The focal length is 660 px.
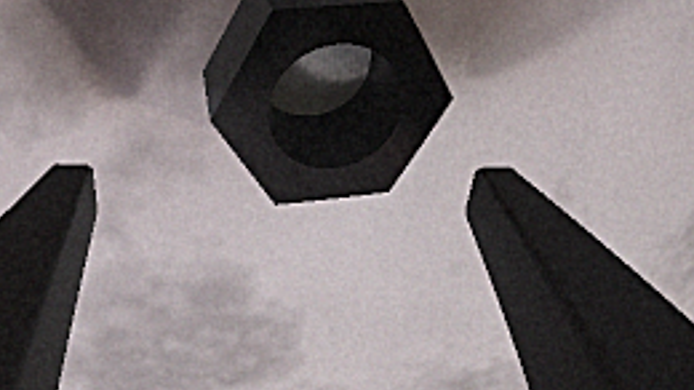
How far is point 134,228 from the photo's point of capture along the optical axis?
143 mm

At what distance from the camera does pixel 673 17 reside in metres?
0.15

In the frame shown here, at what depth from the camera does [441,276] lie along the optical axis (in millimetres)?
177

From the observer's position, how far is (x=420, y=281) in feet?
0.58

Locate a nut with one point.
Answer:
[348, 132]
